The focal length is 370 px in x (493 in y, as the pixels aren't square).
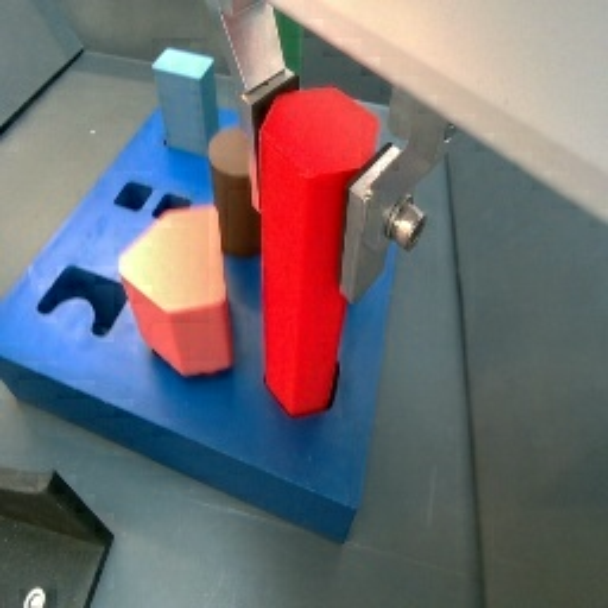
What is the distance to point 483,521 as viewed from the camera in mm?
216

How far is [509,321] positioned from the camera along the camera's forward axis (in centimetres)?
26.0

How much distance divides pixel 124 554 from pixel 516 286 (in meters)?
0.288

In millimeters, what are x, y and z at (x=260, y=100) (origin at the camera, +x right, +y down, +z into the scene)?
(-14, -56, 137)

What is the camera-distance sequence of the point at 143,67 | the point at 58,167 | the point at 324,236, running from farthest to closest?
the point at 143,67, the point at 58,167, the point at 324,236

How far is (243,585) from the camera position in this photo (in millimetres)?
202

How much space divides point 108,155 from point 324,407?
316mm

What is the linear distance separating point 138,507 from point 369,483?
140 mm

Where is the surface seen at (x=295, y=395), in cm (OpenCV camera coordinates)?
(-0.1, 3.5, 19.0)

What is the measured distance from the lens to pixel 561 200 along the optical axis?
26.8 cm

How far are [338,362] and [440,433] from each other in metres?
0.088

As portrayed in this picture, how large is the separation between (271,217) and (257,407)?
9.5cm

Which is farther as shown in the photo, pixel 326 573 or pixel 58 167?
pixel 58 167

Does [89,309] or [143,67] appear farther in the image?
[143,67]

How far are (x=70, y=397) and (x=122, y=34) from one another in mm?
403

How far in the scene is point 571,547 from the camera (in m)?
0.180

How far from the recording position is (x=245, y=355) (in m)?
0.223

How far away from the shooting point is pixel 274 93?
138 millimetres

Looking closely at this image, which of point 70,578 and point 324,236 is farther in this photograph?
point 70,578

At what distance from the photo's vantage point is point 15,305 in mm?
228

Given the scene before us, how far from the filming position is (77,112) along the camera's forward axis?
0.416 m

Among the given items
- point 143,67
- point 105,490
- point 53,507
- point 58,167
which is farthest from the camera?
point 143,67

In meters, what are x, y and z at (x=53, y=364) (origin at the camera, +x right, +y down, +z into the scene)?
(-0.139, 0.026, 0.209)
